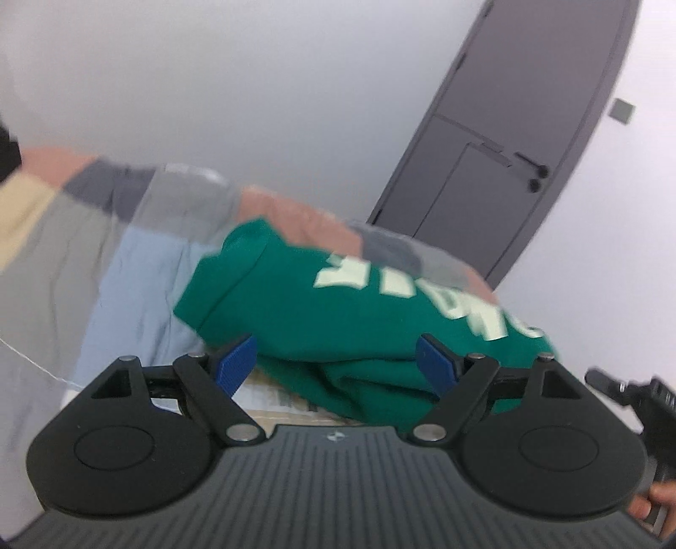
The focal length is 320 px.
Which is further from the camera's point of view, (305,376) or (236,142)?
(236,142)

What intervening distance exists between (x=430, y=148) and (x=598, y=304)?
1211 mm

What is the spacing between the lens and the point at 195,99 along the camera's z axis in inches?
43.88

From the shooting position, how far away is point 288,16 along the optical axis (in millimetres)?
1027

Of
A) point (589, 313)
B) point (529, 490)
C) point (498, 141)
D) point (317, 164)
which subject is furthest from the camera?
point (317, 164)

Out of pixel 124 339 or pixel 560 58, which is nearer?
pixel 124 339

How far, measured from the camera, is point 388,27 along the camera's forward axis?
1226 mm

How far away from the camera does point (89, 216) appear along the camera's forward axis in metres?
0.37

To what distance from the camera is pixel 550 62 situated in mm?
989

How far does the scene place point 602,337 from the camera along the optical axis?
2.572 feet

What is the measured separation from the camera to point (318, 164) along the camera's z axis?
1599mm

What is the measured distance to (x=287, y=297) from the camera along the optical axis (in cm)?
28.3

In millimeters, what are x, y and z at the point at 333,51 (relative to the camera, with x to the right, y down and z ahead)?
(-36, -1045, 1224)

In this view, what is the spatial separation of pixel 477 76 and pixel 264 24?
1.14 m

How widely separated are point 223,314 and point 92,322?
16.7 centimetres

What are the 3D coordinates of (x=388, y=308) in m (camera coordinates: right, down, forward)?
(0.048, 0.035, 0.312)

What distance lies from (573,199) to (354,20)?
126.3 centimetres

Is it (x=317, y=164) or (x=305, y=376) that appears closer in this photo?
(x=305, y=376)

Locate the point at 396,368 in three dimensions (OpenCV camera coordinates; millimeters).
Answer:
(51, 87, 274)

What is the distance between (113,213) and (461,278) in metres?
0.75

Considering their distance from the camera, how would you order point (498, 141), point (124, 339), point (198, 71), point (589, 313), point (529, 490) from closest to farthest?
point (529, 490) → point (124, 339) → point (589, 313) → point (198, 71) → point (498, 141)

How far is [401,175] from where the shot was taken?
71.04 inches

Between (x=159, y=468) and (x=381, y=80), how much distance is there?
5.739 ft
